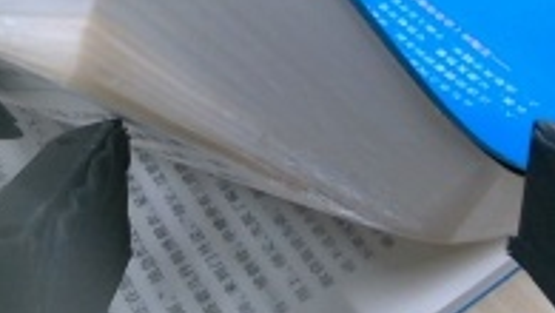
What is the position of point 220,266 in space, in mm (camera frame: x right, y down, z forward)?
(-14, 27, 154)

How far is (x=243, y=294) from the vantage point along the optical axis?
0.494ft

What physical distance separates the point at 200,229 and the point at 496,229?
2.94 inches

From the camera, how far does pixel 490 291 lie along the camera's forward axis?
0.543ft

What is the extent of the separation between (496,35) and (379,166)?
9.2cm

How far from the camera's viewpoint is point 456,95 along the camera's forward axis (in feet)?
0.560

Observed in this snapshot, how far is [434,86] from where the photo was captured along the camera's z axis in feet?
0.564

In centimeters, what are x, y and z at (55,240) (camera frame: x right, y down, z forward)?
(-2.5, 0.9, 6.9)

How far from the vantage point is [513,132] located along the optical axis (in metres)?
0.164

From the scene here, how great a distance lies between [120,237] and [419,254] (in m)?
0.095

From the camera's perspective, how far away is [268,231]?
16.1 centimetres

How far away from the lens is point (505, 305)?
166 millimetres

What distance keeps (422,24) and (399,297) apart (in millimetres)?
83

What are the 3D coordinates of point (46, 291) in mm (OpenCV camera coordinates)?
(-25, 14, 67)

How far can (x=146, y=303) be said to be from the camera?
146mm

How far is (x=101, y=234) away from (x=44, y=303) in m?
0.017

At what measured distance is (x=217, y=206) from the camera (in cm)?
16.4
